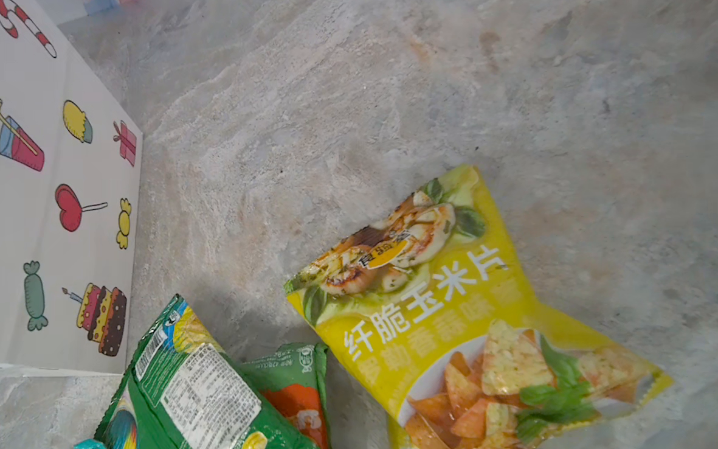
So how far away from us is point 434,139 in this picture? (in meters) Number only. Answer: 0.30
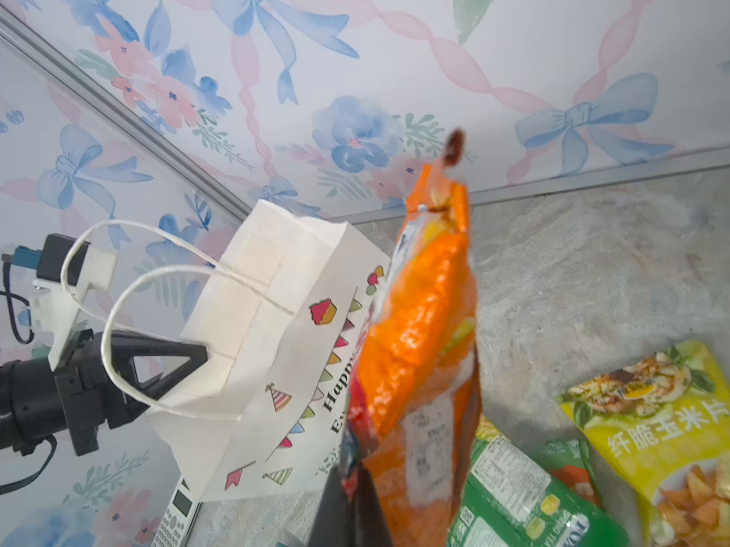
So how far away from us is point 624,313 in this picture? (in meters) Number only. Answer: 0.39
